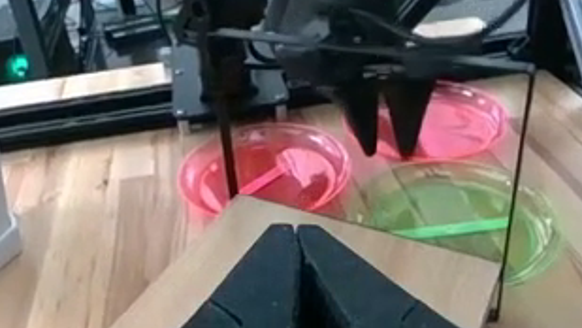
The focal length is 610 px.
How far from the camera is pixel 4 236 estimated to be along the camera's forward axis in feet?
1.608

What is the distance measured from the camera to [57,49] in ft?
6.372

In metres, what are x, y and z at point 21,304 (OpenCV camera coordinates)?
(-0.208, 0.108, 0.456)

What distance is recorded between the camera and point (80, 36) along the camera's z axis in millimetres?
2586

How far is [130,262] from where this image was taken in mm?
489

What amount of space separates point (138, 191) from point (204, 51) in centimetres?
15.5

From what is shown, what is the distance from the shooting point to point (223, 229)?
45.6cm

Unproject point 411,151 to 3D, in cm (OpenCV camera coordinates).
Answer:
(10.2, -1.1, 53.2)

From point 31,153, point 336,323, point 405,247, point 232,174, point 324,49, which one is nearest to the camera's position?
point 336,323

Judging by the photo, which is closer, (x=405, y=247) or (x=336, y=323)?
(x=336, y=323)

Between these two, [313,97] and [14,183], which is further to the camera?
[313,97]

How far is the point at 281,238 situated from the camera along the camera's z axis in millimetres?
97

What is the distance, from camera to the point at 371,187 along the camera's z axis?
0.555m

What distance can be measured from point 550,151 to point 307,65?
256 millimetres

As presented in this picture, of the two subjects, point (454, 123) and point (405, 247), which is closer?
point (405, 247)

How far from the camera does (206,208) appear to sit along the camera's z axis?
53.9 cm

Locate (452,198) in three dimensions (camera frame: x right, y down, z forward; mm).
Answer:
(136, 29, 531)

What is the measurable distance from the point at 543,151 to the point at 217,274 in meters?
0.341

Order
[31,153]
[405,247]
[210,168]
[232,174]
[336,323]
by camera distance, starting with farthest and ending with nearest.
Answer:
[31,153] > [210,168] > [232,174] > [405,247] > [336,323]

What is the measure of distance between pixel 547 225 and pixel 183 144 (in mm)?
352

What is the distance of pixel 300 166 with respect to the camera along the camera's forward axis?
58.8 centimetres

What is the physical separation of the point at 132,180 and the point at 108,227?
0.233 feet

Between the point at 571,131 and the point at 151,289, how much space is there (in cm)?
43.3
